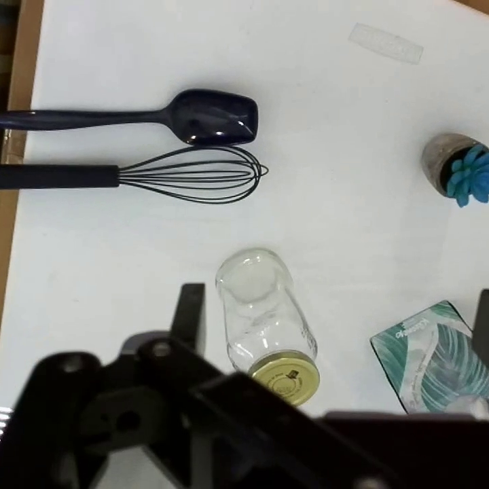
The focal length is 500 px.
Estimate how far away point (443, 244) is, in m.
0.619
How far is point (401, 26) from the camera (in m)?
0.472
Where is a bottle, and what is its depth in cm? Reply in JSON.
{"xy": [262, 319], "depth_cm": 46.7}
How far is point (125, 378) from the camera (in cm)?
11.1
